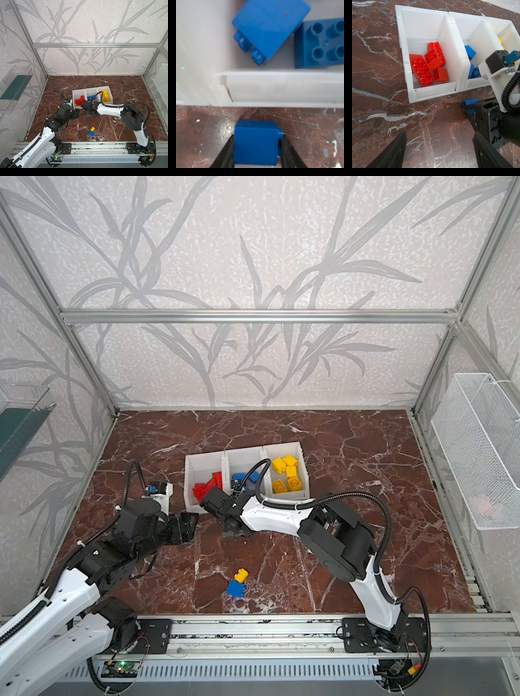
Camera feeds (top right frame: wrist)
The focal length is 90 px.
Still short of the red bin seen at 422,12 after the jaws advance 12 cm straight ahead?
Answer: yes
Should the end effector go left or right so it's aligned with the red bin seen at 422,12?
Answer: left
